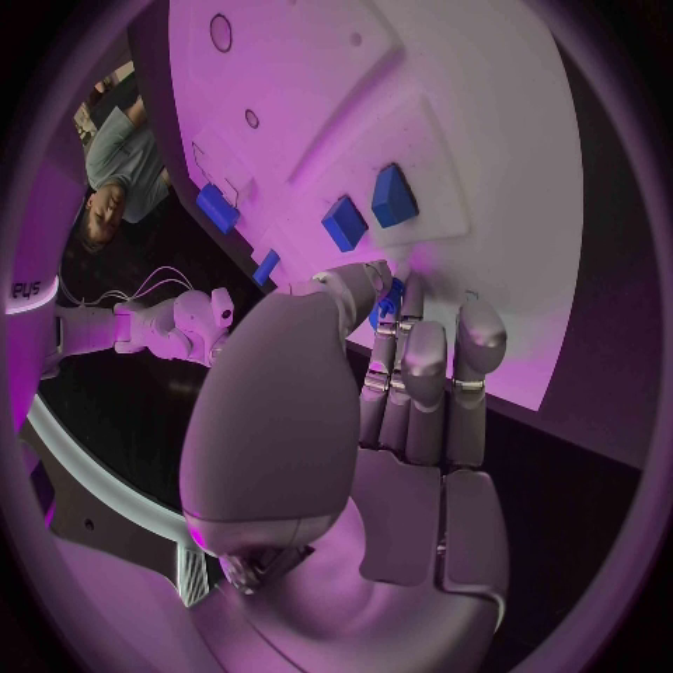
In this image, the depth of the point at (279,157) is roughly 4.0 in.
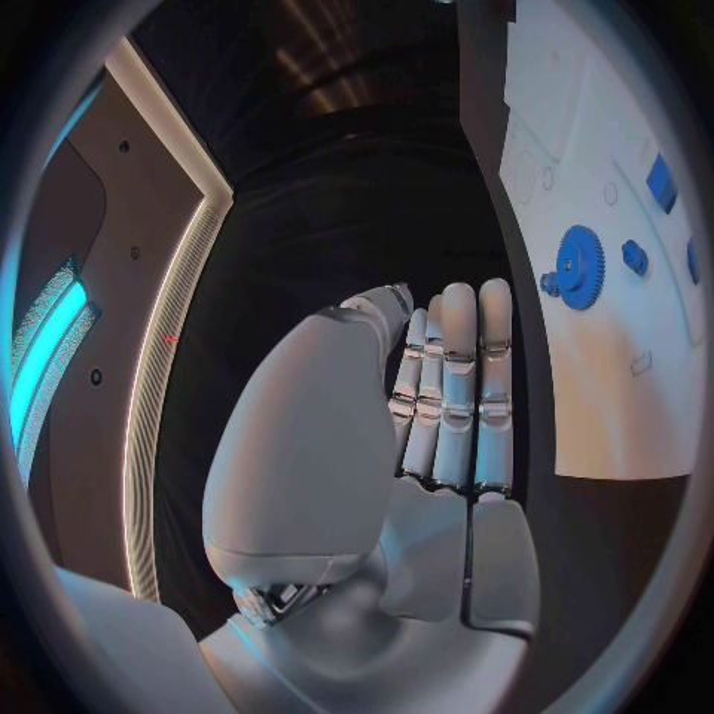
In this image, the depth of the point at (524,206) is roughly 8.0 in.
